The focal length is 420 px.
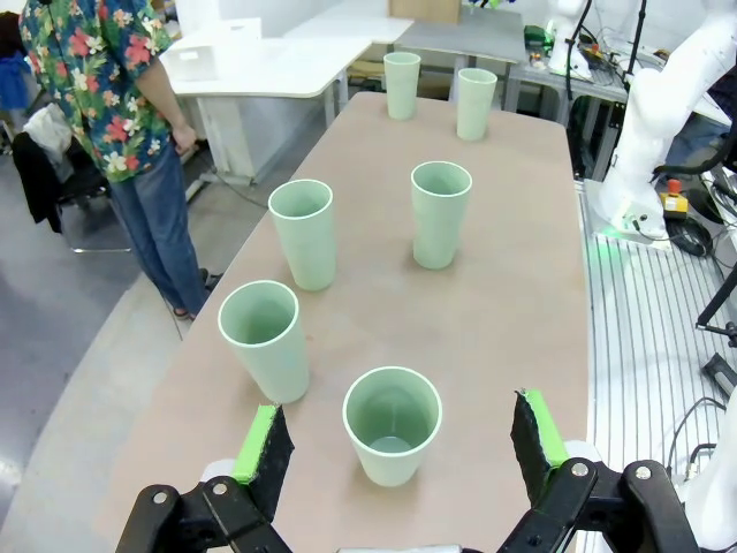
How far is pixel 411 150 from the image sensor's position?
922 millimetres

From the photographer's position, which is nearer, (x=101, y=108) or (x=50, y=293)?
(x=101, y=108)

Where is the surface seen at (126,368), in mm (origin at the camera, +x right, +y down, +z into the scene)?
(-1082, 370, 1611)

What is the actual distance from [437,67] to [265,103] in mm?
1678

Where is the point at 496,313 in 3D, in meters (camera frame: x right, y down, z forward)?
(0.195, 0.045, 0.620)

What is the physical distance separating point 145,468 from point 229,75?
4.480 ft

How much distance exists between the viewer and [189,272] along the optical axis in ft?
4.983

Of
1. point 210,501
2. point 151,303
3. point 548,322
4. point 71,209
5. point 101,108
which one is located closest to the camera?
point 210,501

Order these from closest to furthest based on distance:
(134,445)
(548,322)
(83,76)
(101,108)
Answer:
(134,445), (548,322), (83,76), (101,108)

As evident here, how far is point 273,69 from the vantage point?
1.350 m

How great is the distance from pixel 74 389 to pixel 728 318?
7.835 ft

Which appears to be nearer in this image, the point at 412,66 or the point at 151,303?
the point at 412,66

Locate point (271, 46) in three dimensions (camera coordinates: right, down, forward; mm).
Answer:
(-426, -1027, 1565)

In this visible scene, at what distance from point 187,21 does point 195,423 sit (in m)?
2.081

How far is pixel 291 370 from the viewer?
470 mm

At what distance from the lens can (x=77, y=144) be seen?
2.039 meters

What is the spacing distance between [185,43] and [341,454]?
5.044ft

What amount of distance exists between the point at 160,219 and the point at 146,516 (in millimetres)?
1428

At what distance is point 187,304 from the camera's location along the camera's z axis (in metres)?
1.667

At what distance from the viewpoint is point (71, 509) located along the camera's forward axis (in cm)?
116.8

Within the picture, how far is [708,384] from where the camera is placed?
2.112 feet

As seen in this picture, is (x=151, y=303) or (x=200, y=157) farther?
(x=200, y=157)

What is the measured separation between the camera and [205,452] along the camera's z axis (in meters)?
0.485
